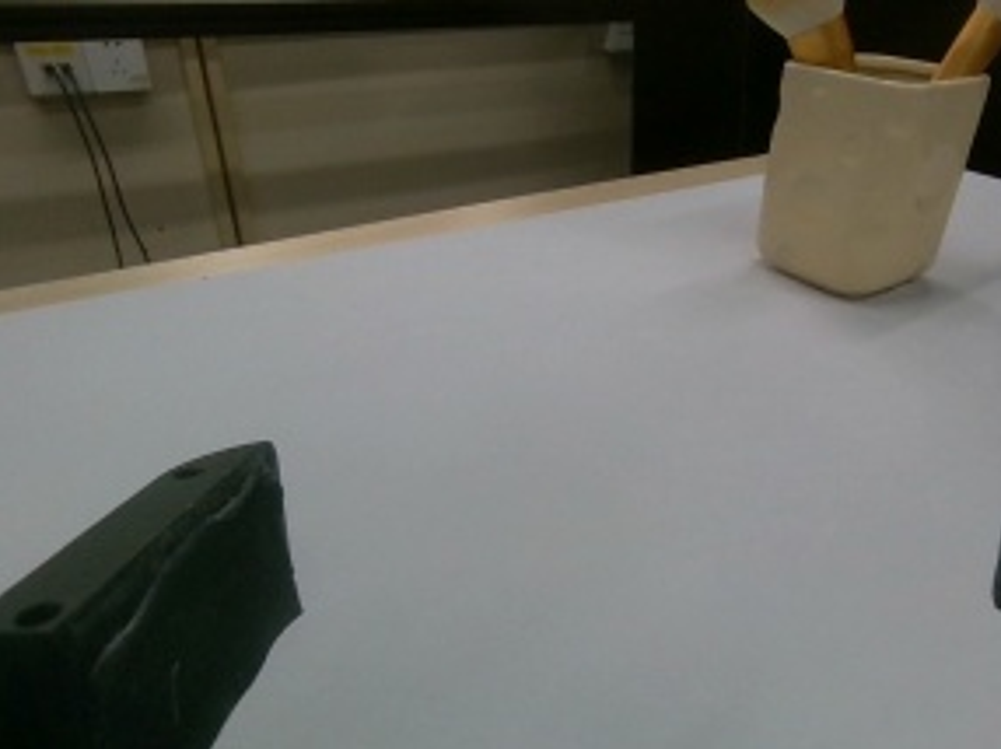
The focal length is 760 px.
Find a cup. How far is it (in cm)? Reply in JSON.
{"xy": [873, 131], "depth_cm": 35.8}
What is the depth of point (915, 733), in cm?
18.9
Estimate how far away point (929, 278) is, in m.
0.434
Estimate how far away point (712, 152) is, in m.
1.374
